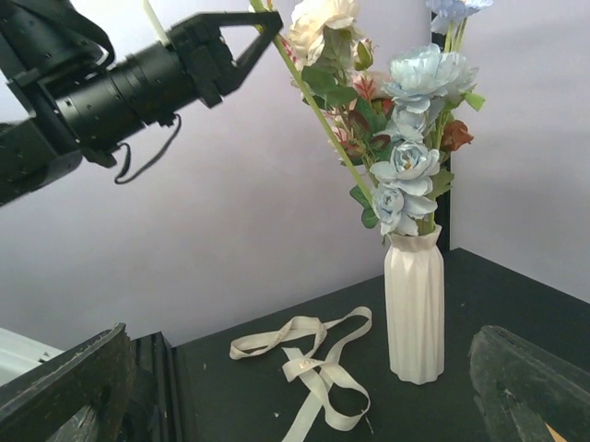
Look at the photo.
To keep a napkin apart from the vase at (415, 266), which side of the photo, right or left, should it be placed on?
Left

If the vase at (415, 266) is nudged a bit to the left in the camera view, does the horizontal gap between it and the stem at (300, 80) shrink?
Yes

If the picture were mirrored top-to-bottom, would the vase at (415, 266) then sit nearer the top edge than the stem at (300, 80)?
Yes

